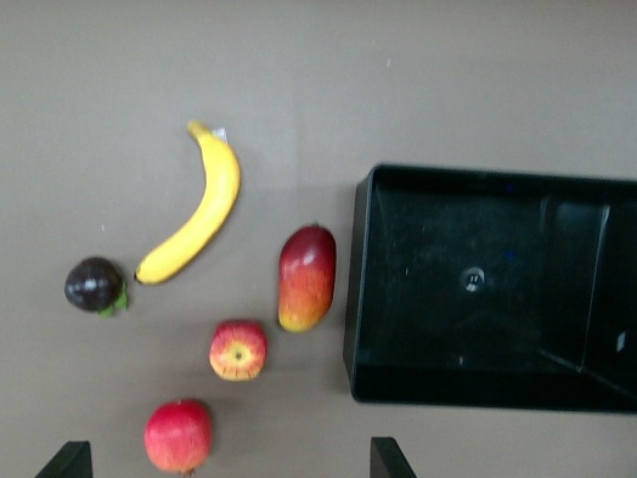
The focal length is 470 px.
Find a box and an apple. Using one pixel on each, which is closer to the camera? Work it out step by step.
Box: pixel (499, 284), depth ≈ 56.2 cm
Apple: pixel (240, 344), depth ≈ 50.6 cm
Comparison: 50.6 < 56.2
Answer: apple
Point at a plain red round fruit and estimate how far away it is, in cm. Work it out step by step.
Pixel: (178, 436)
Opposite edges: (178, 400), (178, 472)
Size in pixels = 472 − 400 = 72 px
Real size ≈ 7.7 cm
Depth = focal length × real size / size in pixels = 470 × 7.7 / 72 = 50.3 cm
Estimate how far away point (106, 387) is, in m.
0.570
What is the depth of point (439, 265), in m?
0.558
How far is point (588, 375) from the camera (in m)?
0.568
